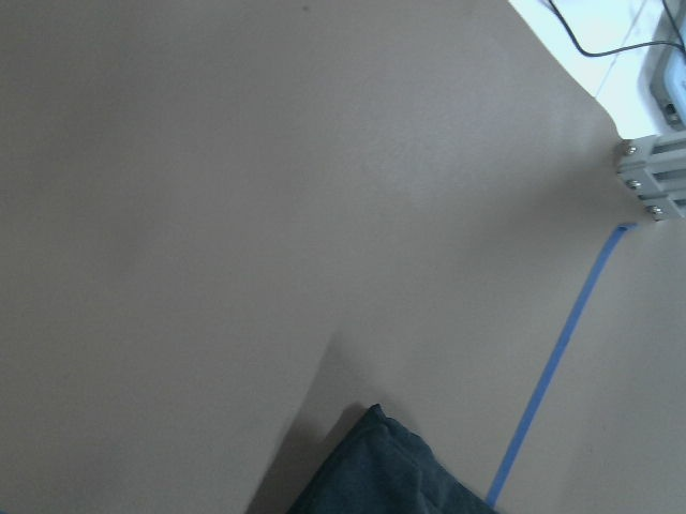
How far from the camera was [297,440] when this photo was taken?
268 millimetres

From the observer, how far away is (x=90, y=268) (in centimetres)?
22.7

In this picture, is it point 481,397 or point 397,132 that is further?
point 481,397

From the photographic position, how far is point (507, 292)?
1.099ft

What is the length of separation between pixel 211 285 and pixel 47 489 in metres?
0.11

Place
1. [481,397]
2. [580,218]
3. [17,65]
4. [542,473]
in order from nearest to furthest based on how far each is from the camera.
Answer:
[17,65] → [481,397] → [542,473] → [580,218]

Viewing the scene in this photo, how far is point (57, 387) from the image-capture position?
0.22 m

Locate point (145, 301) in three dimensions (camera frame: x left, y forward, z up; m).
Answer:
(0.094, 0.237, -0.020)

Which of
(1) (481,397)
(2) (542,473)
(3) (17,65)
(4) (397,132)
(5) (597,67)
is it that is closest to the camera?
(3) (17,65)

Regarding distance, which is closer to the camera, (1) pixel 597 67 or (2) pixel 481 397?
(2) pixel 481 397

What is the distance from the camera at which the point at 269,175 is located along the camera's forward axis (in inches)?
10.43

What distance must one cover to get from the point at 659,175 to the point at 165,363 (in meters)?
0.36

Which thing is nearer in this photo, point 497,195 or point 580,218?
point 497,195

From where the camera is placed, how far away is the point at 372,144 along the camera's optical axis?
0.29 metres

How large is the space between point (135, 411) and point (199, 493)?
5.3cm

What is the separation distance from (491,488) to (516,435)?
39mm

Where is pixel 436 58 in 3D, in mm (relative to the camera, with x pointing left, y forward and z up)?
(-59, 313, 127)

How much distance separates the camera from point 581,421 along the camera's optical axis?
36.5 centimetres

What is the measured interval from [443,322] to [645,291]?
8.12 inches

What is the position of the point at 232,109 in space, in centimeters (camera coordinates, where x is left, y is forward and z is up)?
(5.7, 25.6, 7.7)

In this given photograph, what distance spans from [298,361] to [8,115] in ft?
0.58

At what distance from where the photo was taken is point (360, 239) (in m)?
0.29

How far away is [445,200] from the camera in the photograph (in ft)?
1.03
